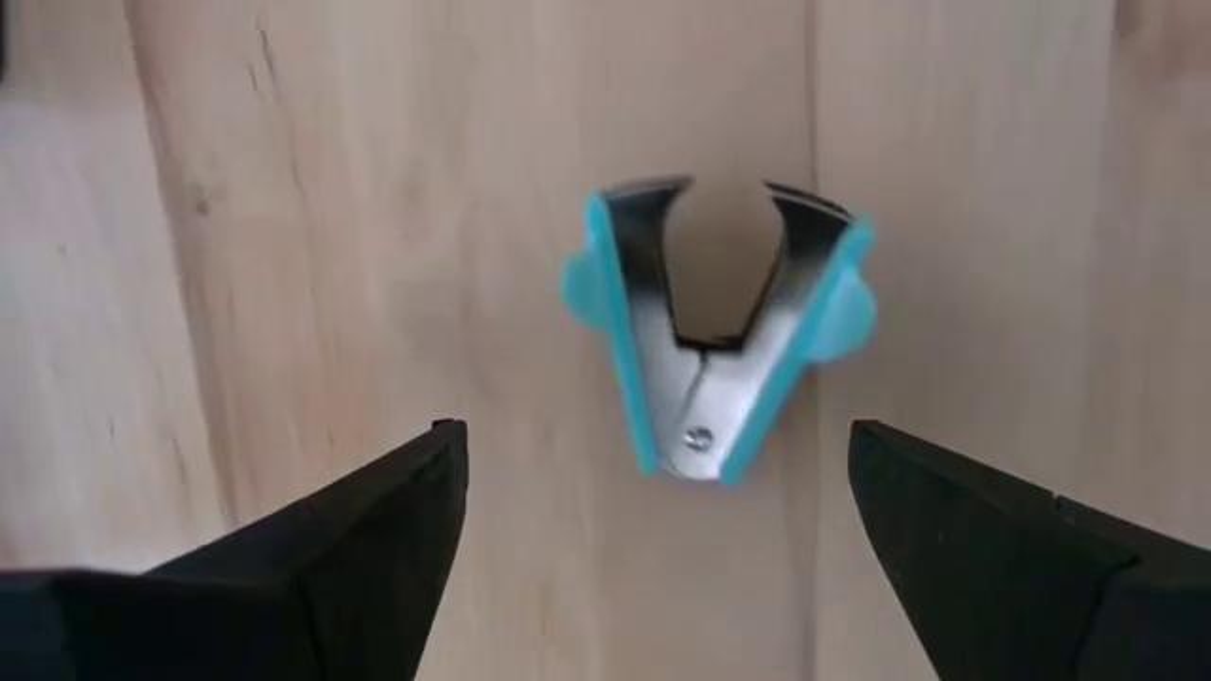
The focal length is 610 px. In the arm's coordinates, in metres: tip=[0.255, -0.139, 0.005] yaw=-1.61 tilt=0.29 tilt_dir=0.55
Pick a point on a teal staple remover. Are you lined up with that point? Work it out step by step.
Teal staple remover: at (708, 388)
Where the gripper would land: (669, 447)
Error right in the picture ≈ 0.008 m
Error up in the picture ≈ 0.012 m
Picture right, in the arm's axes = (cos(yaw), sin(yaw)) = (cos(-1.61), sin(-1.61)) = (-0.039, -0.999)
Picture up, in the arm's axes = (-sin(yaw), cos(yaw)) = (0.999, -0.039)
Move = error right × picture right + error up × picture up = 0.008 × (-0.039, -0.999) + 0.012 × (0.999, -0.039) = (0.012, -0.008) m
Target = tip + move = (0.255, -0.139) + (0.012, -0.008) = (0.267, -0.147) m
Distance to move = √(0.012² + (-0.008)²) = 0.014 m
Lined up (within 0.02 m)? 0.014 < 0.02, so yes
